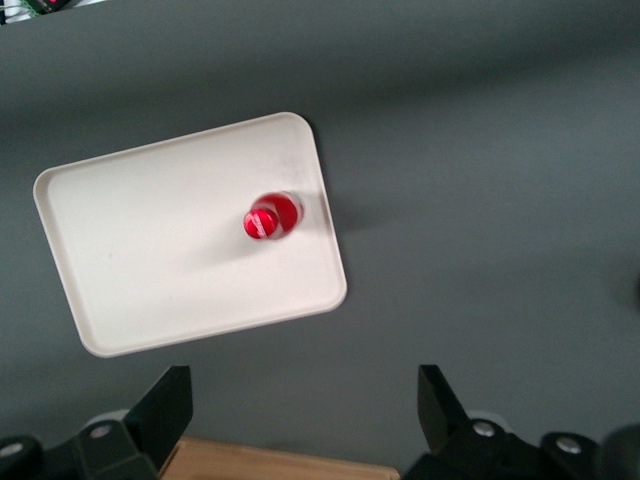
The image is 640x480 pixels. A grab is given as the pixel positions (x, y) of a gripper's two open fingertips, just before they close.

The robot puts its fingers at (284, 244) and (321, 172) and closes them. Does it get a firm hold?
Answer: No

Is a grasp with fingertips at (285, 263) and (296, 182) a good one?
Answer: No

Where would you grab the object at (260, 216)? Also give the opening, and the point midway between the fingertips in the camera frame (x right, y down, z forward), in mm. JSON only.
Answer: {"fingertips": [[248, 255], [287, 185]], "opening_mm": 75, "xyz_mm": [-53, -18, 357]}

